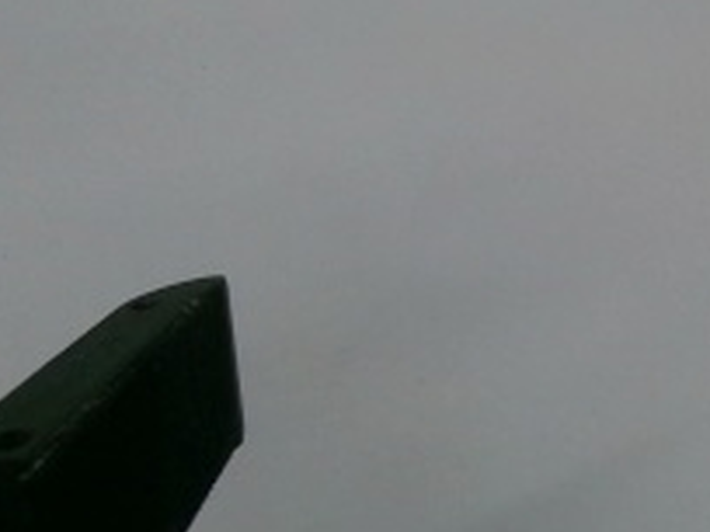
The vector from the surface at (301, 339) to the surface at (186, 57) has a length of 13.7 centimetres.
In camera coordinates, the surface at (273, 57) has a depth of 28.2 centimetres.
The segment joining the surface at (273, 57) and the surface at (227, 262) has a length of 10.2 centimetres.
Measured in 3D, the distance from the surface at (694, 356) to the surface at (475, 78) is 13.4 centimetres.
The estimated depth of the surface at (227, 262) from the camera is 21.2 centimetres.
